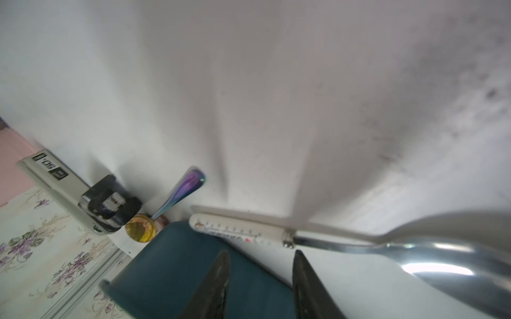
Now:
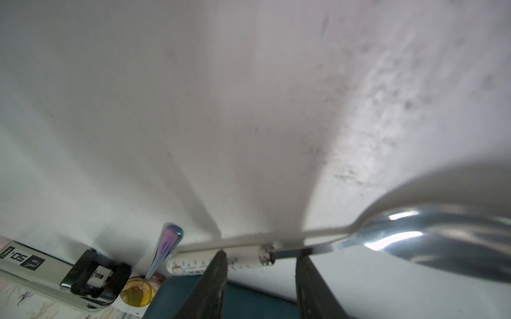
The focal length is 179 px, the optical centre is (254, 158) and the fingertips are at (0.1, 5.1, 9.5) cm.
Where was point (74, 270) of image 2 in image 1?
[95, 189]
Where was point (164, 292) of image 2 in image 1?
[164, 236]
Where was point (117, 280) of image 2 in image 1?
[127, 210]
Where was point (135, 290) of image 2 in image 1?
[139, 225]
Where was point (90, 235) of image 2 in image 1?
[116, 161]
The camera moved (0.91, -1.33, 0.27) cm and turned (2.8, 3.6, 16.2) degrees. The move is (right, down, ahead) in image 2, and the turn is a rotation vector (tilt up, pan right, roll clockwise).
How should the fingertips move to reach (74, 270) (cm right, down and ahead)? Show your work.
In image 1: (95, 189)
Lens distortion: small, but non-square pixels can throw off triangulation
Depth by eye ≈ 16.5 cm
Right of the camera ≈ -16.6 cm
Down from the camera ≈ 9.6 cm
Offset = (right, down, depth) - fingertips = (-16.6, 9.6, 16.5) - (0.1, 5.1, 9.5) = (-16.7, 4.5, 7.0) cm
Is that point where the fingertips would close? no
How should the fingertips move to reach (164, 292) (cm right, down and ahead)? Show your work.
In image 1: (164, 236)
Lens distortion: small, but non-square pixels can throw off triangulation
Depth by eye ≈ 13.2 cm
Right of the camera ≈ -6.7 cm
Down from the camera ≈ 9.2 cm
Offset = (right, down, depth) - fingertips = (-6.7, 9.2, 13.2) - (0.1, 5.1, 9.5) = (-6.8, 4.1, 3.7) cm
Is that point where the fingertips would close? no
